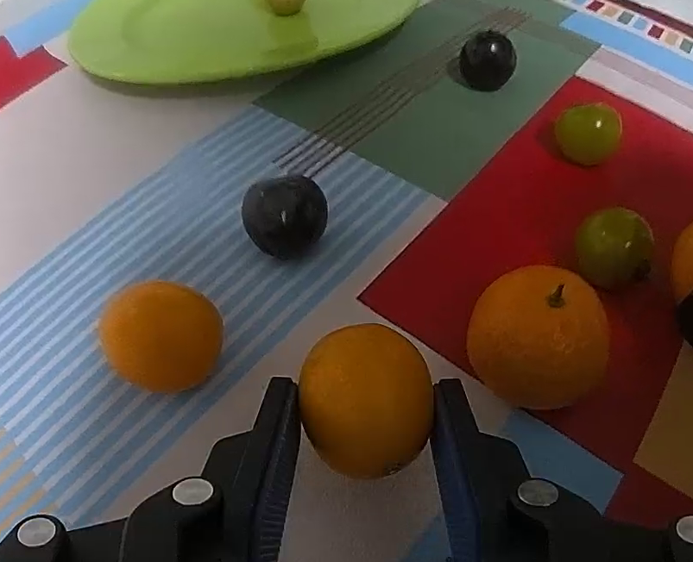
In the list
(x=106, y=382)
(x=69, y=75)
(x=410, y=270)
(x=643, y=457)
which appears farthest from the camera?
(x=69, y=75)

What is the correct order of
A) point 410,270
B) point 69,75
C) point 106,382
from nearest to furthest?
point 106,382, point 410,270, point 69,75

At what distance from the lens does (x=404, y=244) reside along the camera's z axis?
182 mm

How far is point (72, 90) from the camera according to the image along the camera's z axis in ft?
0.846

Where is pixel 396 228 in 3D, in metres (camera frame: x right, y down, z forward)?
(0.018, -0.018, 0.187)

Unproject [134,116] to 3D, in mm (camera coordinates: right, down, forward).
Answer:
(-105, -80, 237)

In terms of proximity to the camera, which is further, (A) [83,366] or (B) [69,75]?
(B) [69,75]

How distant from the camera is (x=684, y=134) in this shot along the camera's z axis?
0.221 metres

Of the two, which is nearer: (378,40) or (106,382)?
(106,382)

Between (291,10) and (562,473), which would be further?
(291,10)

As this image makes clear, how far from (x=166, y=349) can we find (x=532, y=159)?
161 millimetres

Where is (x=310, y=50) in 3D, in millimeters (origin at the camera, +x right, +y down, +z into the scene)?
(-18, -108, 233)

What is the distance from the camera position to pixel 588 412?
14.1 cm

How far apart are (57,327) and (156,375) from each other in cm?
5.9

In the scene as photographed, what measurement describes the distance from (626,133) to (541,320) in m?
0.153

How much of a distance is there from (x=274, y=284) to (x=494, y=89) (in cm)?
14.8

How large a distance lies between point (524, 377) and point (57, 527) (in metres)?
0.106

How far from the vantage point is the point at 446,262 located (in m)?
0.177

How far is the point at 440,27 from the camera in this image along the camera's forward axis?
0.282 meters

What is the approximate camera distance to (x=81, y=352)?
6.25 inches

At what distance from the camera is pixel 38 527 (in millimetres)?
66

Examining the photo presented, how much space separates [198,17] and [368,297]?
0.755 feet

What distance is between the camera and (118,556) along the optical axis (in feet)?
0.222
